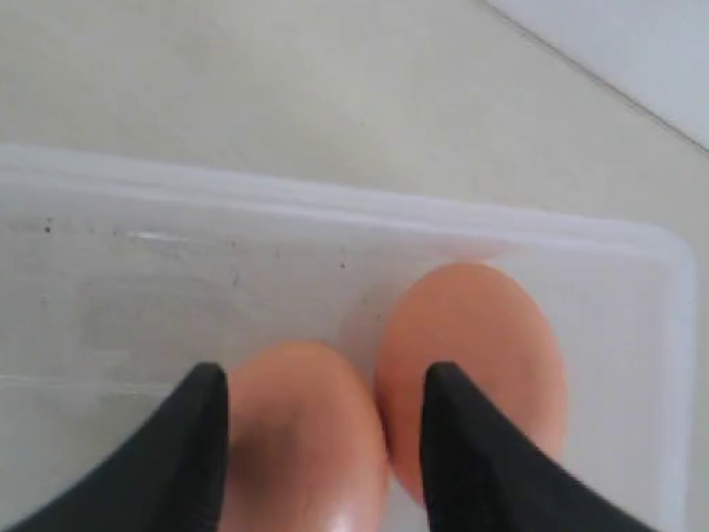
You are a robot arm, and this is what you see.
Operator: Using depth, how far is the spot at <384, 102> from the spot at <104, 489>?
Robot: 14.1 centimetres
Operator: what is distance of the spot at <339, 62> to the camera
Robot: 19.1 centimetres
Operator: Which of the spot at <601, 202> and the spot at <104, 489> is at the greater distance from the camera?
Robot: the spot at <601, 202>
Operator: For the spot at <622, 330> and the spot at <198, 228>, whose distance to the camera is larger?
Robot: the spot at <622, 330>
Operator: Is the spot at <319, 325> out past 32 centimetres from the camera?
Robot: no
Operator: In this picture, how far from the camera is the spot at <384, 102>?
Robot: 19.3 centimetres
